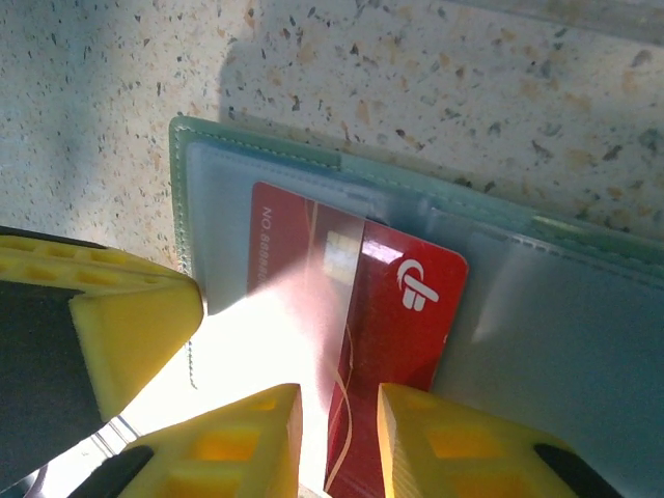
real distance the spot at (410, 16) to the spot at (44, 253) - 11 cm
distance from the spot at (571, 126) to the spot at (504, 293) - 3 cm
farther from lens, the spot at (101, 66) or the spot at (571, 126) - The spot at (101, 66)
the spot at (101, 66) → the spot at (166, 107) length - 4 cm
range to the spot at (44, 253) - 12 cm
the spot at (410, 16) depth (from camera) - 8 cm
